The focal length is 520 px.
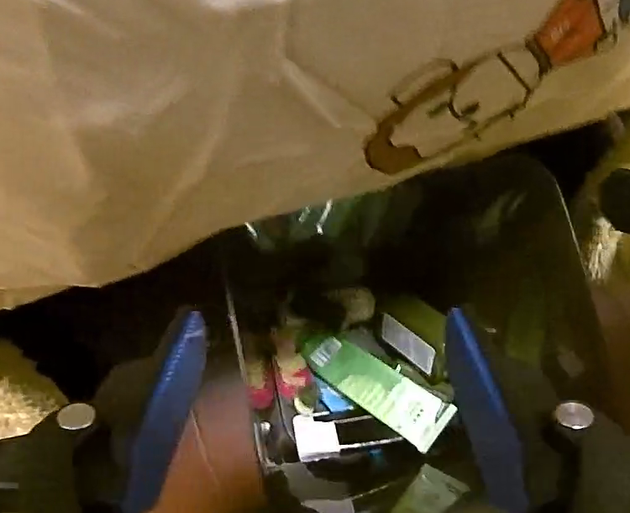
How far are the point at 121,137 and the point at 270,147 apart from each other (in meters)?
0.049

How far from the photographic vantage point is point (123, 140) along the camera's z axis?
11.7 centimetres

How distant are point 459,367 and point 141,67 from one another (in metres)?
0.093

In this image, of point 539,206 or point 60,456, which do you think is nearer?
point 60,456

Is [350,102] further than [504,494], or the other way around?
[350,102]

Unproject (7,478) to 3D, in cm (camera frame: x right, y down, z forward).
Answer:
(-5.0, 3.8, 6.9)

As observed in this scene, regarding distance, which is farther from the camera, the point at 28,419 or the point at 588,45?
the point at 28,419

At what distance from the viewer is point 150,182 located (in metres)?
0.141

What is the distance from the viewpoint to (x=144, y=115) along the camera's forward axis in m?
0.113

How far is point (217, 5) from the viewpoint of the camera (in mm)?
91

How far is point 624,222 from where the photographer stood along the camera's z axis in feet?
0.412

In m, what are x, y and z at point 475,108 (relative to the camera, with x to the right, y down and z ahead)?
(0.060, -0.055, 0.182)

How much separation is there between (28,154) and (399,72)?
0.334 ft

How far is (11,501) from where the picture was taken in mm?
69

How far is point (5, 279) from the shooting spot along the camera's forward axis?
0.163 m

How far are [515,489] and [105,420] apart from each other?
6.9cm

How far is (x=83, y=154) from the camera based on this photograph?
0.116m
